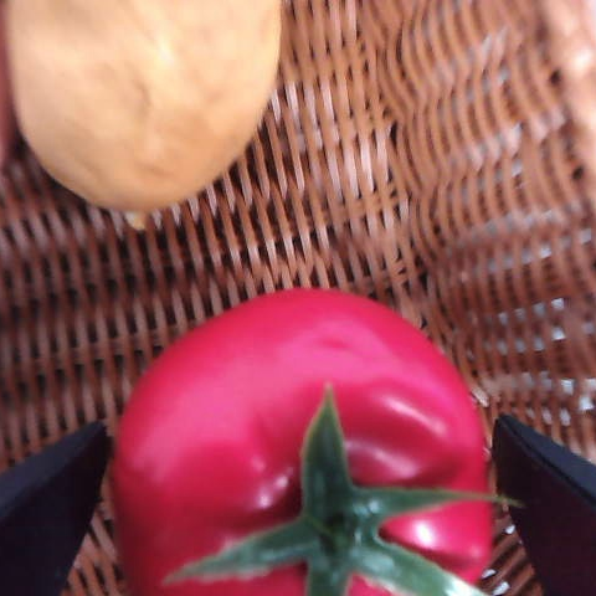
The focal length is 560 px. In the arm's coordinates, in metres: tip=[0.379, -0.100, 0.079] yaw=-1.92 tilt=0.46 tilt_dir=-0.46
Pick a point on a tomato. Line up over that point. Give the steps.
Tomato: pixel (294, 448)
Going straight down, the gripper lands at: (306, 434)
Error right in the picture ≈ -0.004 m
Error up in the picture ≈ 0.001 m
Picture right, in the arm's axes = (cos(yaw), sin(yaw)) = (cos(-1.92), sin(-1.92)) = (-0.342, -0.940)
Picture up, in the arm's axes = (-sin(yaw), cos(yaw)) = (0.940, -0.342)
Move = error right × picture right + error up × picture up = -0.004 × (-0.342, -0.940) + 0.001 × (0.940, -0.342) = (0.002, 0.003) m
Goal = tip + move = (0.379, -0.100) + (0.002, 0.003) = (0.381, -0.097) m
Distance to move = √(0.002² + 0.003²) = 0.004 m
Lined up before the move (within 0.02 m)? 0.004 < 0.02, so yes
